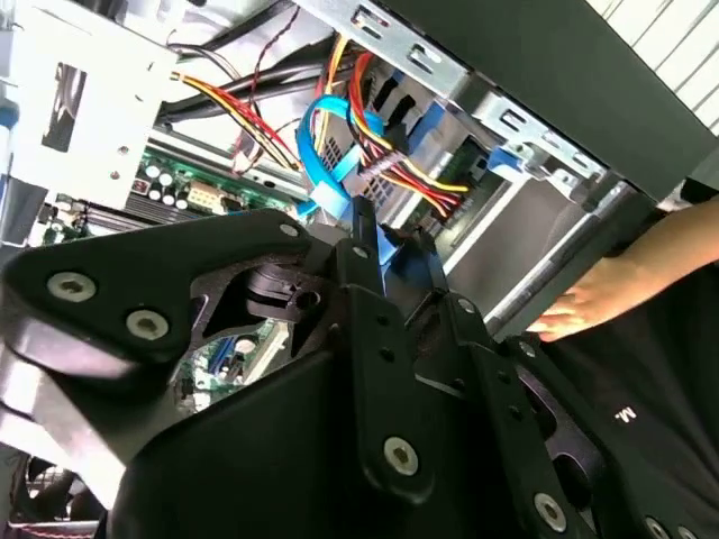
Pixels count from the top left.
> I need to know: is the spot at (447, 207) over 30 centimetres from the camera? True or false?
false
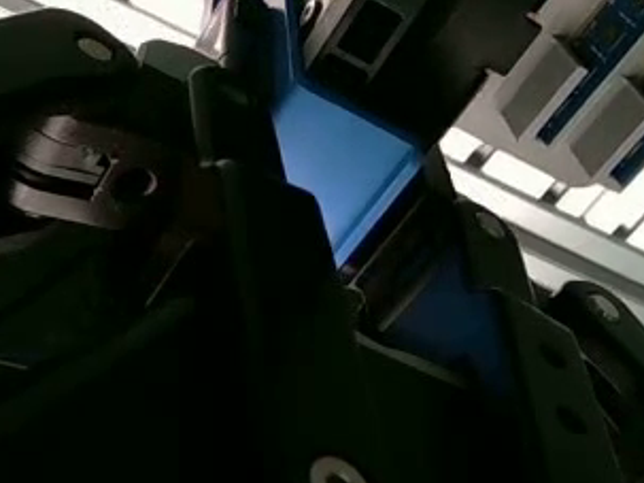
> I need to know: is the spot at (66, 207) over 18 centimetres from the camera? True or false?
false
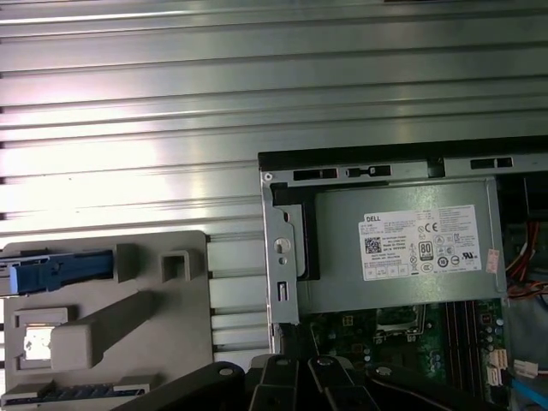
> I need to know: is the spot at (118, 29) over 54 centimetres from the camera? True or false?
false
